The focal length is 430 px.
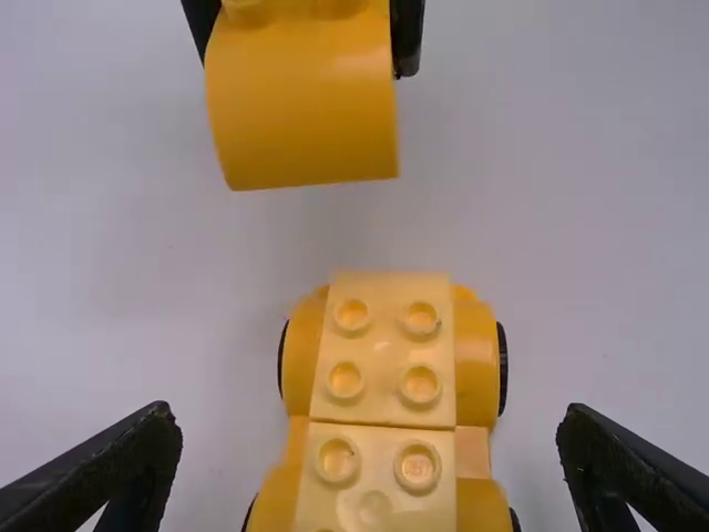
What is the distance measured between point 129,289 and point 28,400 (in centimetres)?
4.8

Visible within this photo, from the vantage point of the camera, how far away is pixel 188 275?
16.9cm

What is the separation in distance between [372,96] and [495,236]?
0.108 m

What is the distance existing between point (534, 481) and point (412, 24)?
117 mm

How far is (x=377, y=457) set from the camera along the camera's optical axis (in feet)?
0.289

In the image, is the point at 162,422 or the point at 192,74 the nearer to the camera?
the point at 162,422

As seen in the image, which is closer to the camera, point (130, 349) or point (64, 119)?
point (130, 349)

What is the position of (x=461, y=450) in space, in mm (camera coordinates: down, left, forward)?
(40, -22, 97)

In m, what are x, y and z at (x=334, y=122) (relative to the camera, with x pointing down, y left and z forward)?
(-0.025, 0.005, 0.074)

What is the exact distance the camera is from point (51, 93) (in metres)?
0.255

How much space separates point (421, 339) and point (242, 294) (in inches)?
3.37

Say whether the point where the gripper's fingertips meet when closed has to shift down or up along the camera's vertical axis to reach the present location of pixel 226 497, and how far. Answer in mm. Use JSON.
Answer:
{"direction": "down", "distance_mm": 31}

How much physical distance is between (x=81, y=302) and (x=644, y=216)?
0.724 ft

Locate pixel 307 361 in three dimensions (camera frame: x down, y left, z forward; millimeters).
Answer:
(23, 14, 107)

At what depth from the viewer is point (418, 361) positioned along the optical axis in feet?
0.322

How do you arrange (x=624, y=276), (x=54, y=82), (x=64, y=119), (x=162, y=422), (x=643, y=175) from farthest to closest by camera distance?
(x=54, y=82)
(x=64, y=119)
(x=643, y=175)
(x=624, y=276)
(x=162, y=422)

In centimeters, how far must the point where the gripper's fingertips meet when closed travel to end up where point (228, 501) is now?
5.8

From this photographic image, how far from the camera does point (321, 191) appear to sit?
18.9cm

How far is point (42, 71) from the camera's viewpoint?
0.271 meters

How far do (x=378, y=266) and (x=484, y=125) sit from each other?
0.093 metres

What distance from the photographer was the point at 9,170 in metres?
0.218

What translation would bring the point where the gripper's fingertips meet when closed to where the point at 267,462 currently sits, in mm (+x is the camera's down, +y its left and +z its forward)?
(23, 29, 33)

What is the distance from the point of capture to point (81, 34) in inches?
11.62

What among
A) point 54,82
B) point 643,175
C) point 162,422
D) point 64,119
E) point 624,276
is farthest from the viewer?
point 54,82

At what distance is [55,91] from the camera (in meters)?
0.257

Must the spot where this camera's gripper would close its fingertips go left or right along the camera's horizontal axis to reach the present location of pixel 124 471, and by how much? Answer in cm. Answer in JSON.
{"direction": "left", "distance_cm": 4.2}

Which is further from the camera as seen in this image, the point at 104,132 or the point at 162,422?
the point at 104,132
